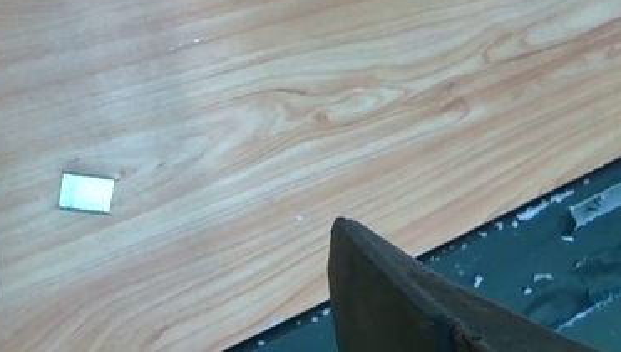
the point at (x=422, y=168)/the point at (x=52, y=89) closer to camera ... The point at (x=52, y=89).
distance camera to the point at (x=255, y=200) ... 11.2 in.
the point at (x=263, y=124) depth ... 11.2 in.
